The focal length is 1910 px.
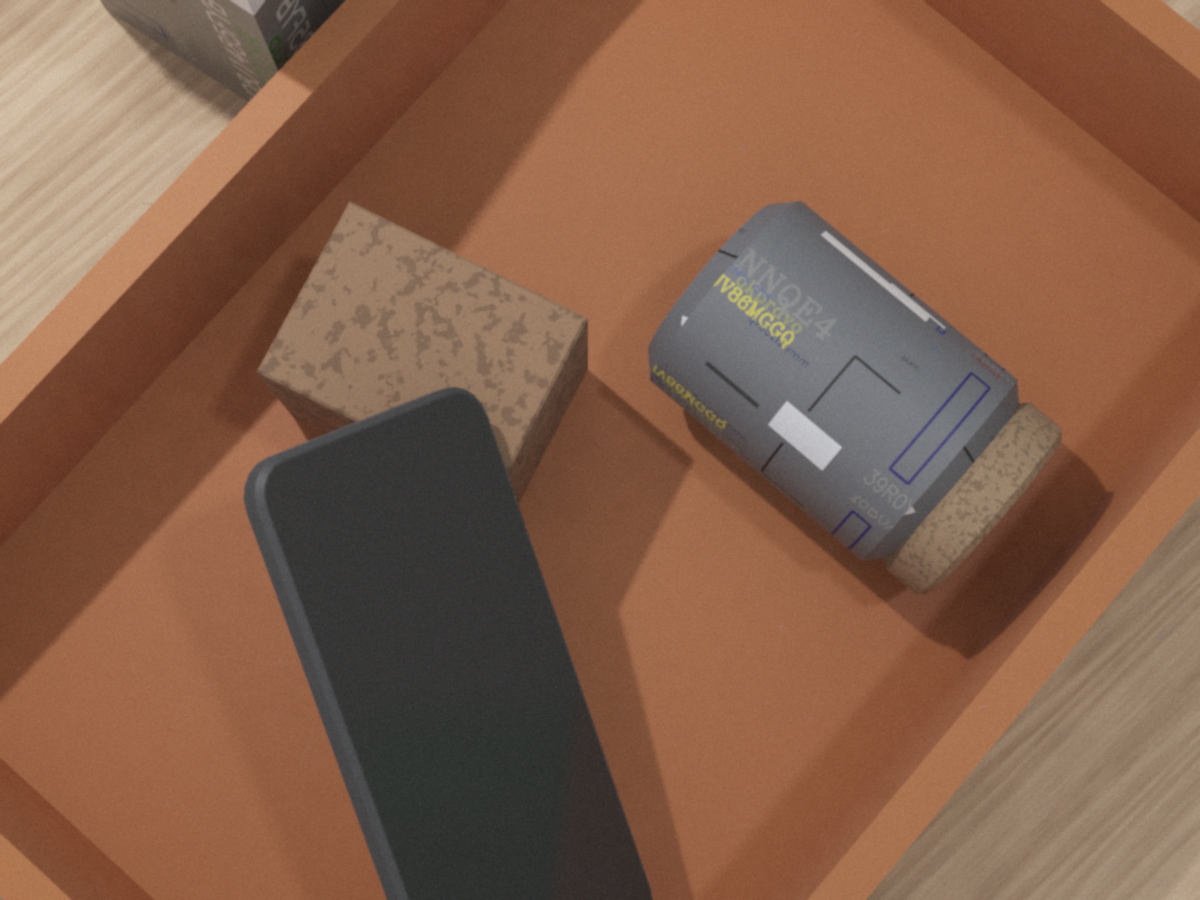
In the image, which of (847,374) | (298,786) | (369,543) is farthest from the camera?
(298,786)

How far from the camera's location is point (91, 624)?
1.847 feet

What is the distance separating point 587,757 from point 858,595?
0.355 feet

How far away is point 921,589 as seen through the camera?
52.7 centimetres

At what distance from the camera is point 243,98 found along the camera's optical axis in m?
0.59

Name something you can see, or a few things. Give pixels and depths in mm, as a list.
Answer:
- jar (850, 395): 509 mm

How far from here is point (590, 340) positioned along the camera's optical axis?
0.58 m

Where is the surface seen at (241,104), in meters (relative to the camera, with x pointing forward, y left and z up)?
(0.594, 0.112, 0.108)

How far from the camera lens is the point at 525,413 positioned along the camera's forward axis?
0.51 meters

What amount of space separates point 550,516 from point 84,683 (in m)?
0.14

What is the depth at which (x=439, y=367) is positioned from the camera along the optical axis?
0.51 meters

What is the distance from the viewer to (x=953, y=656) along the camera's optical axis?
56.3cm

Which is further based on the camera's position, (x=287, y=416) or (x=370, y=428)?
(x=287, y=416)

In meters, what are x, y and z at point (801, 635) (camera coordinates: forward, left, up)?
(0.563, -0.060, -0.055)

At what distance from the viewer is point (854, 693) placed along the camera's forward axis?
0.56 meters

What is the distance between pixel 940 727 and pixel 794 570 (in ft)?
0.26

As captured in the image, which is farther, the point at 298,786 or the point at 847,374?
the point at 298,786

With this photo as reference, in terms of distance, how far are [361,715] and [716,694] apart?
138mm
